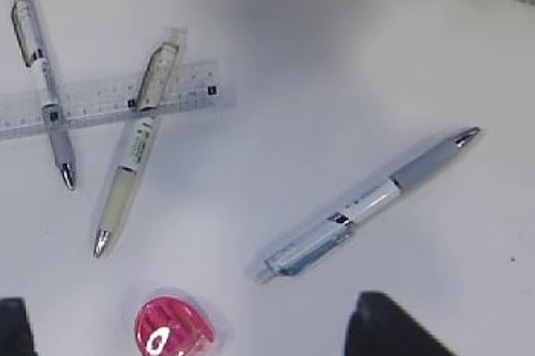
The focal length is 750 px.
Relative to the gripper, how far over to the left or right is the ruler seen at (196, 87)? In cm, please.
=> My estimate is 1.4 cm right.
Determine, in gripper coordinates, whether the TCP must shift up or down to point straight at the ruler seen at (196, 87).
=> It's down in the gripper's frame.
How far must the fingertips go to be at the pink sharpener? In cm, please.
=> About 29.2 cm straight-line.
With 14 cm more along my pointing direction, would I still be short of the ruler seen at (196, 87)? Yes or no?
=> yes
